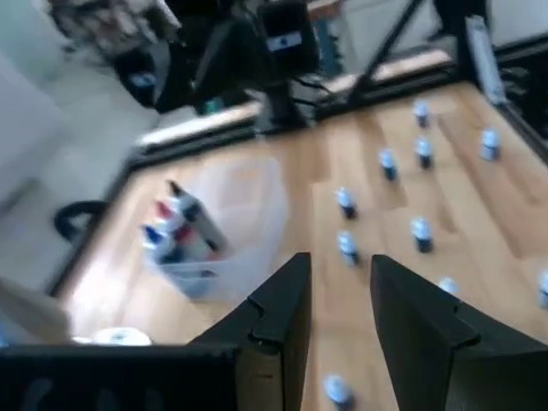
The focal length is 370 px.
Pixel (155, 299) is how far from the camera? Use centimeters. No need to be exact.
about 53 centimeters
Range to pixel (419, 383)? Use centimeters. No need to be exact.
about 7 centimeters
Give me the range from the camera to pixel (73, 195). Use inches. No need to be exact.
about 119 inches
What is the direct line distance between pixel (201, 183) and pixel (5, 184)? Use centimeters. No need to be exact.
about 52 centimeters
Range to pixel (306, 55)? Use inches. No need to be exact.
about 13 inches
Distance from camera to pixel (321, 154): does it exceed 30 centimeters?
yes
